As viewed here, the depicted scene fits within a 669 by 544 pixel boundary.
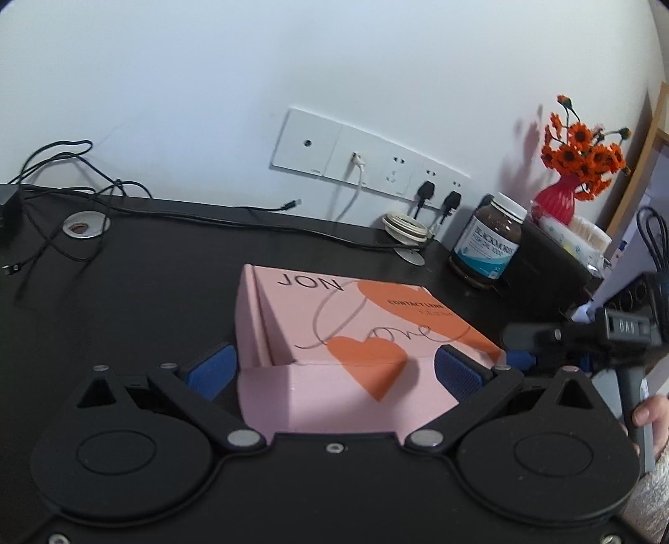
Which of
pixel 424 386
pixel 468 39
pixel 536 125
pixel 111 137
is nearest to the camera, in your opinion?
pixel 424 386

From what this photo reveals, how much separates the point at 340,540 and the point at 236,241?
0.353 metres

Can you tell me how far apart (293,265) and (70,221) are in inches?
10.72

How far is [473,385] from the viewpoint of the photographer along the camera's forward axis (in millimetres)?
99

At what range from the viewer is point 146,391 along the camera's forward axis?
0.081m

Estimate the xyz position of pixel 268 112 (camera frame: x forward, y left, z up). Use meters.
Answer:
(0.382, 0.092, 0.220)

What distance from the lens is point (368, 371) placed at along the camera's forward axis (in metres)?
0.148

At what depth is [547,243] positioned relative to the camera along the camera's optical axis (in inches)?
18.85

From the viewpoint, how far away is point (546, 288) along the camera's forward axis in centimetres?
47.3

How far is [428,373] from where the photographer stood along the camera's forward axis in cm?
16.0

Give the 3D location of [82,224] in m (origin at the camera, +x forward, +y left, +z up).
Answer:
(0.256, 0.277, 0.054)

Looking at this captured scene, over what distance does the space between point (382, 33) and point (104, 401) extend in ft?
1.698

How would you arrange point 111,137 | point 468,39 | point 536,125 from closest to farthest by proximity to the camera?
point 111,137, point 468,39, point 536,125

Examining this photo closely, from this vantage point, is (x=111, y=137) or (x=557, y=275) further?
(x=557, y=275)

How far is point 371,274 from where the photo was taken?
1.365ft

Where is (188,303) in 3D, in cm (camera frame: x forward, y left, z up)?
(24.8, 12.6, -2.6)

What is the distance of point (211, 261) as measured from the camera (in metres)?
0.309

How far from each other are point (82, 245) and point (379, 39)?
47.4 cm

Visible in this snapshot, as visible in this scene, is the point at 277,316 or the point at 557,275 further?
the point at 557,275

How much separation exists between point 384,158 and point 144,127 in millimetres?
375

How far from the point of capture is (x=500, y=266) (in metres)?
0.486

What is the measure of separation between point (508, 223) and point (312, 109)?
36.3cm

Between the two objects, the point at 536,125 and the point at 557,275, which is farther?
the point at 536,125
